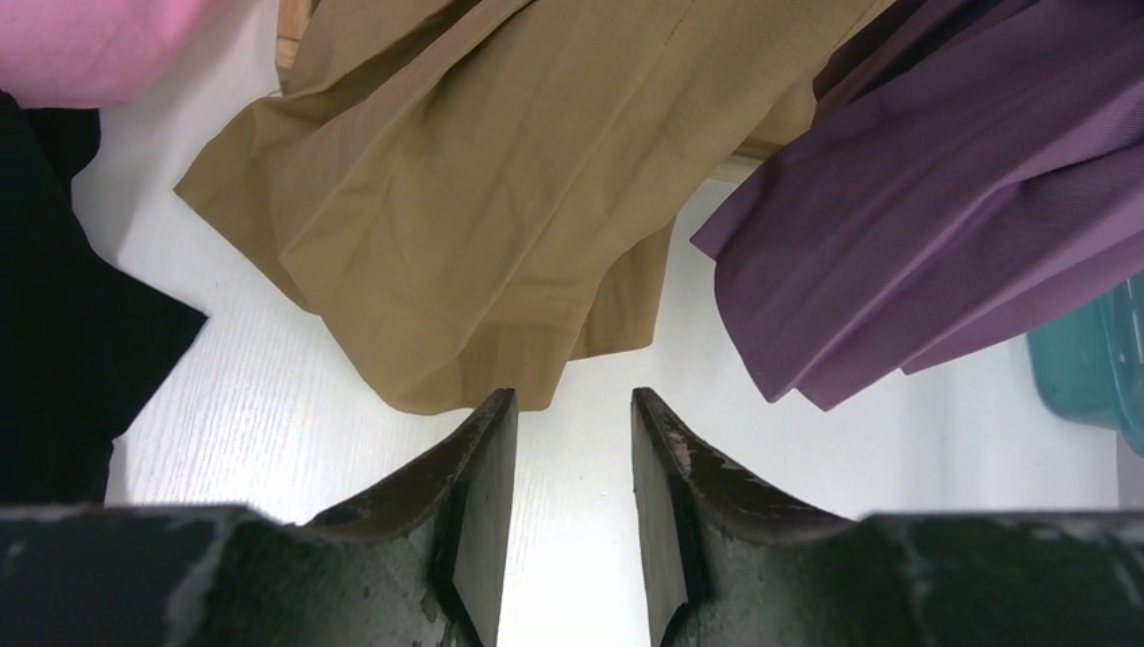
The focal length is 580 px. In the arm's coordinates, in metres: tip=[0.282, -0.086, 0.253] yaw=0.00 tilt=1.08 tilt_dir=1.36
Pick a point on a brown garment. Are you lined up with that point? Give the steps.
Brown garment: pixel (451, 192)
Where the gripper would land if it went straight down: (438, 409)
Gap right in the picture ~ -0.015 m (measured in the arm's xy plane; from this camera angle, the point appears right of the landing spot)
Gap up in the picture ~ 0.096 m
Picture right, in the arm's axes = (cos(yaw), sin(yaw)) = (cos(0.00), sin(0.00)) = (1.000, 0.000)
Picture up, in the arm's axes = (-sin(yaw), cos(yaw)) = (0.000, 1.000)
Move = gap right * picture right + gap up * picture up = -0.015 * (1.000, 0.000) + 0.096 * (0.000, 1.000) = (-0.015, 0.096) m
Goal = tip + move = (0.282, -0.086) + (-0.015, 0.096) = (0.267, 0.010) m
Length of the move = sqrt((-0.015)**2 + 0.096**2) = 0.097 m
Lined up (within 0.02 m)? 0.097 >= 0.02, so no
